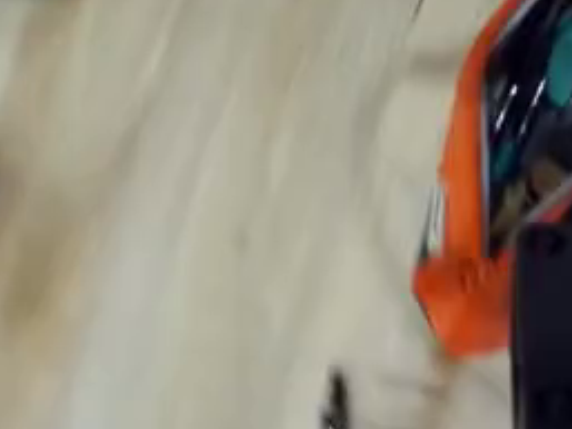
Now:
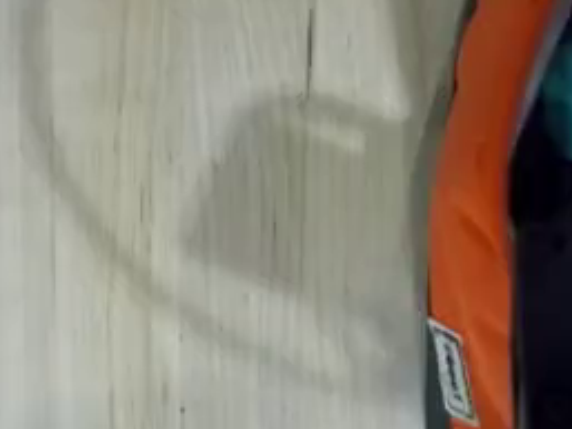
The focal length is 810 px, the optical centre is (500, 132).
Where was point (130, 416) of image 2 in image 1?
[241, 192]
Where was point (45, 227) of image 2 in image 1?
[238, 58]
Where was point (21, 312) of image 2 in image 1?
[205, 104]
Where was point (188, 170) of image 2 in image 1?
[329, 49]
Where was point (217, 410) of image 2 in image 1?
[293, 207]
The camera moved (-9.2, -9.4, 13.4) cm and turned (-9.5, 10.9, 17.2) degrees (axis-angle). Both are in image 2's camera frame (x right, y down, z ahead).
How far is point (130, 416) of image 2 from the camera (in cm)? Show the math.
Match in image 1: (241, 192)
Lens distortion: small
With the camera's turn undone = (241, 192) rotated by (9.5, -10.9, -17.2) degrees = (74, 162)
Shift in y = 162 - 416 = -254 px
Pixels from centre = 162 - 132 = 30 px
Depth = (focal length * move down - pixels from centre * move ahead) / shift = (810 * (-9.4) - 30 * 13.4) / (-254) = (-7614 - 402) / (-254) = -8016 / (-254) = 31.6 cm
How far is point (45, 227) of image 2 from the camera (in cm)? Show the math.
Match in image 1: (238, 58)
Lens distortion: small
With the camera's turn undone = (238, 58) rotated by (9.5, -10.9, -17.2) degrees = (15, 24)
Shift in y = 24 - 227 = -203 px
Pixels from centre = 24 - 132 = -108 px
Depth = (focal length * move down - pixels from centre * move ahead) / shift = (810 * (-9.4) - (-108) * 13.4) / (-203) = (-7614 - (-1447.2)) / (-203) = -6166.8 / (-203) = 30.4 cm
